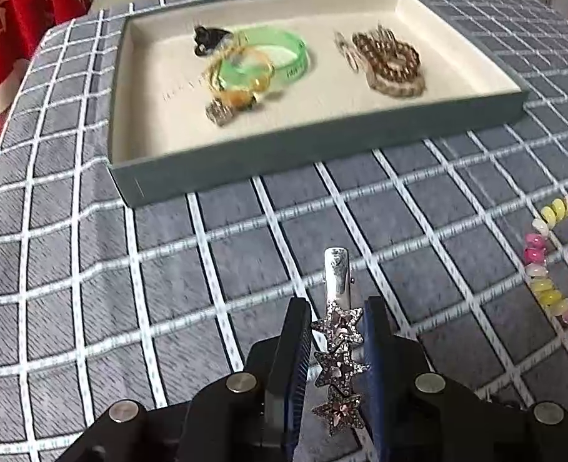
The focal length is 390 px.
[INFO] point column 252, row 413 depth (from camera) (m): 0.078
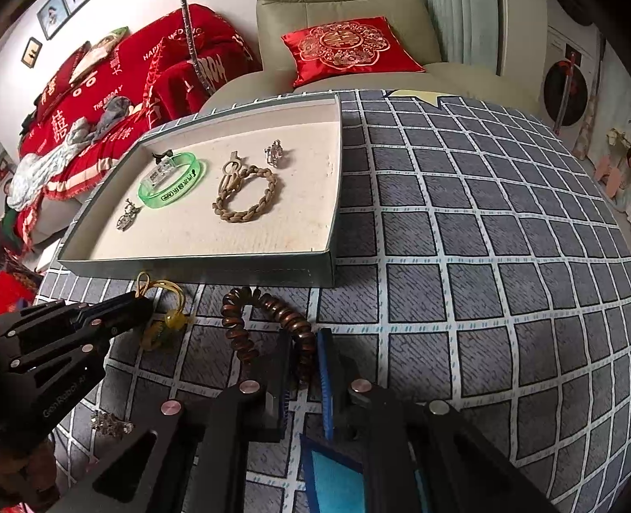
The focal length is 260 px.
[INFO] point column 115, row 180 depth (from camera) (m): 0.252
